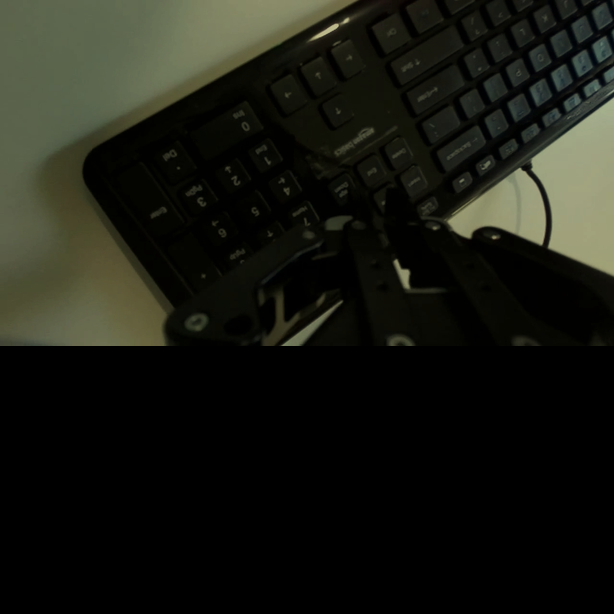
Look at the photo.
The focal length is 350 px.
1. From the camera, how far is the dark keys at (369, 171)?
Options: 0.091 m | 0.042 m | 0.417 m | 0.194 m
0.194 m
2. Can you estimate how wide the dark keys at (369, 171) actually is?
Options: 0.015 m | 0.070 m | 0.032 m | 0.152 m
0.015 m
